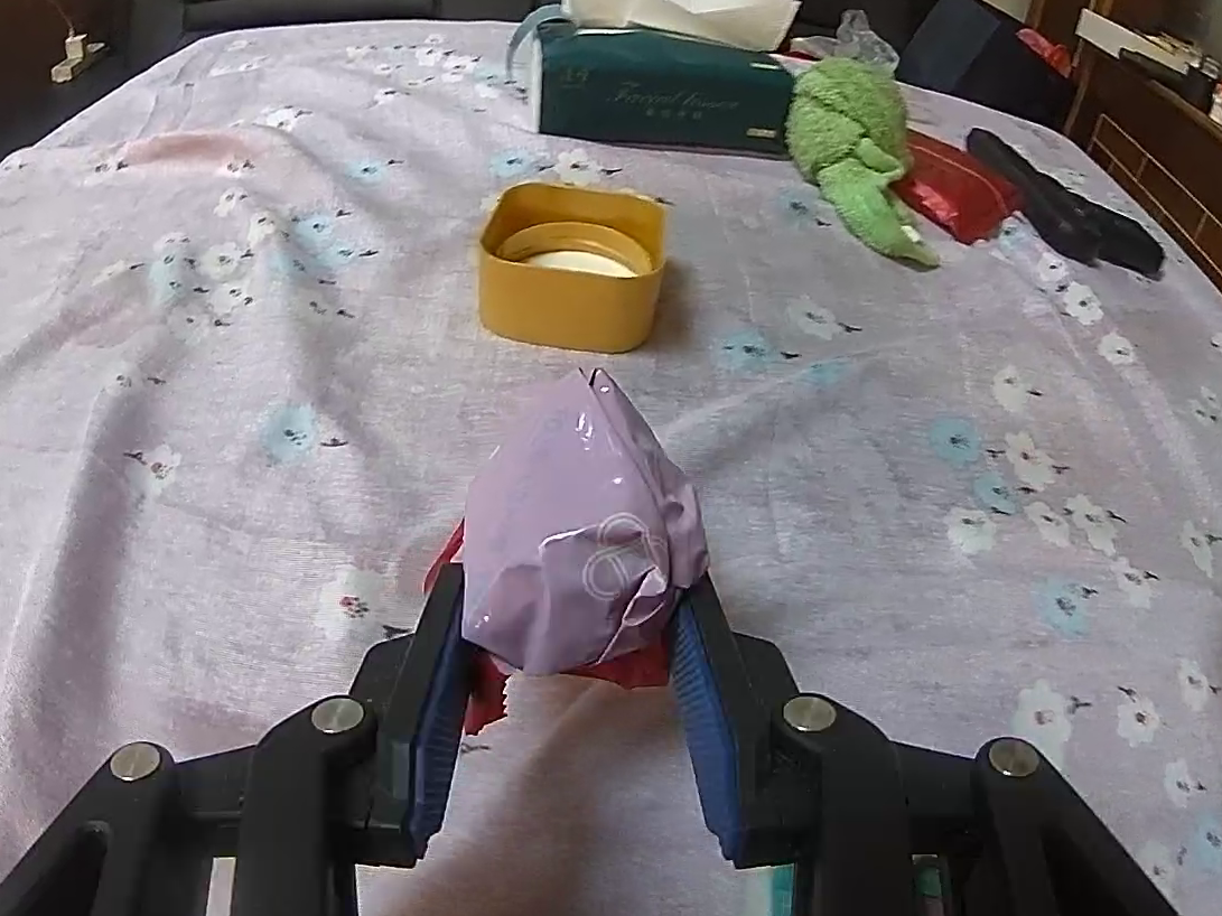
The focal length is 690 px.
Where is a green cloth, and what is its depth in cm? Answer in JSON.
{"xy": [848, 117], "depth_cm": 32.2}
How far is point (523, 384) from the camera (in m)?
0.220
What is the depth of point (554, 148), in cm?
34.1
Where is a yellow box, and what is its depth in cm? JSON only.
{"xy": [543, 233], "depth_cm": 26.2}
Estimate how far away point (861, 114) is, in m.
0.317
